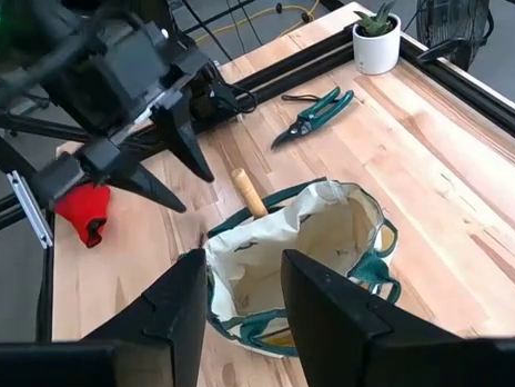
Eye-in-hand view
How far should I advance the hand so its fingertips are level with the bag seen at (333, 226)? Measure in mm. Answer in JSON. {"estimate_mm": 265}
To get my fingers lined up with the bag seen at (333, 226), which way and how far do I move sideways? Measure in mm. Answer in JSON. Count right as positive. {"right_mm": 118}
